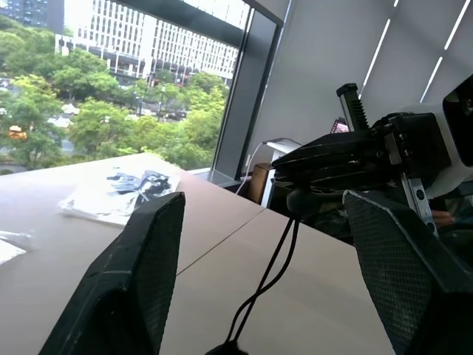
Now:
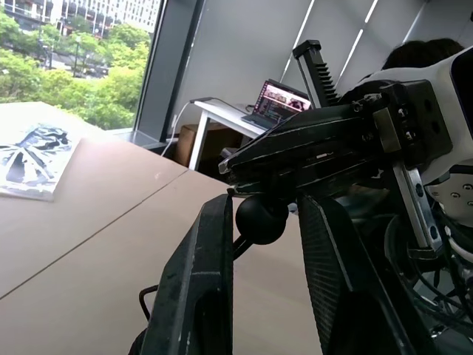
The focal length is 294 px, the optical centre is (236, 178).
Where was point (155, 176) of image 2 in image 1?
[237, 214]
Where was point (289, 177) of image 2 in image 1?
moved
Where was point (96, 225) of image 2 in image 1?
[195, 256]
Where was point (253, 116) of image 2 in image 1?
hidden
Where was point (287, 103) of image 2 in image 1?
hidden
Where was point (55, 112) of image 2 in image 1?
[155, 159]
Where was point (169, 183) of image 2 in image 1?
[249, 221]
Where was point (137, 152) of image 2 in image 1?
[220, 192]
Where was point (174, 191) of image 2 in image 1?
[253, 228]
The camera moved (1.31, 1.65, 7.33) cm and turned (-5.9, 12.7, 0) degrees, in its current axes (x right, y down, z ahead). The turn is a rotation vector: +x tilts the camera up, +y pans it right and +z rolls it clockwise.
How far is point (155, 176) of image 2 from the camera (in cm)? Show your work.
In image 1: (237, 214)
Lens distortion: small
Without the rotation = (237, 214) rotated by (5.9, -12.7, 0) degrees = (171, 184)
Parallax in x = 171 − 155 = 16 px
Pixels from centre = 171 − 236 = -65 px
Depth = (focal length × move right − pixels from centre × move ahead) ÷ parallax = (294 × 1.31 − (-65) × 7.33) ÷ 16 = (385.14 − (-476.45)) ÷ 16 = 861.59 ÷ 16 = 53.8 cm
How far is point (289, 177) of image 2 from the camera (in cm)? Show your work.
In image 1: it moved, so can't triangulate
Estimated depth ≈ 10.3 cm
